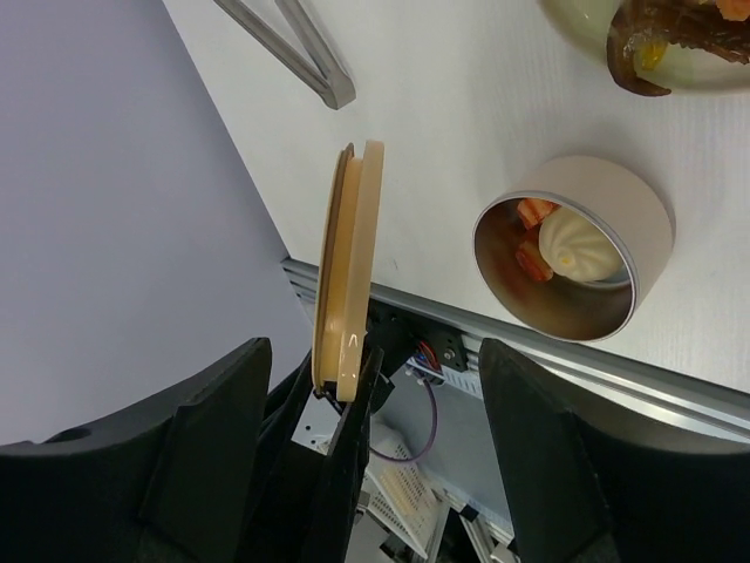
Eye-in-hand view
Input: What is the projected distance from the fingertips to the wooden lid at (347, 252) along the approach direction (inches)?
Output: 1.3in
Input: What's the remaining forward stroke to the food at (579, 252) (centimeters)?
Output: 12.9cm
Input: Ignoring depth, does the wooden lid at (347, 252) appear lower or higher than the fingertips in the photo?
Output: Higher
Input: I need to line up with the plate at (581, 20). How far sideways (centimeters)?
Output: Right: 11.3cm
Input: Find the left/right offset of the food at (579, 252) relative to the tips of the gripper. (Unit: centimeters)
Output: Right: 13.4cm
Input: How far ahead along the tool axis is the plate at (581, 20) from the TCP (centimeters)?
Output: 19.0cm
